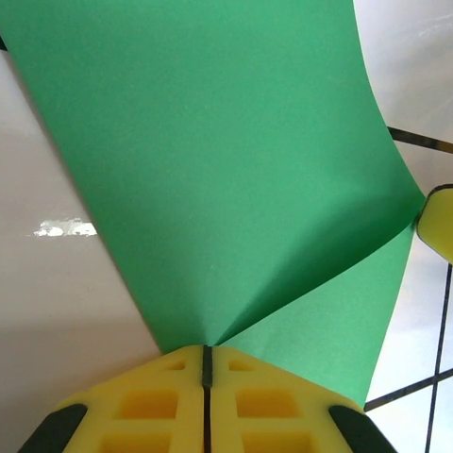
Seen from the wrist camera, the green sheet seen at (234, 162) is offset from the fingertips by 7mm to the right.
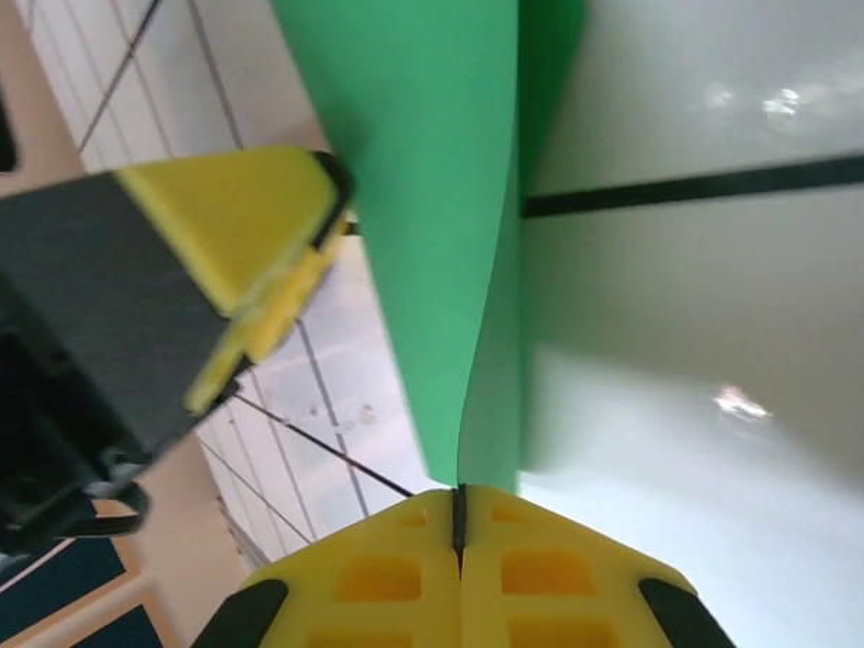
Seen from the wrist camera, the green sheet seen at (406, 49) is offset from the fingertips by 11mm to the left.
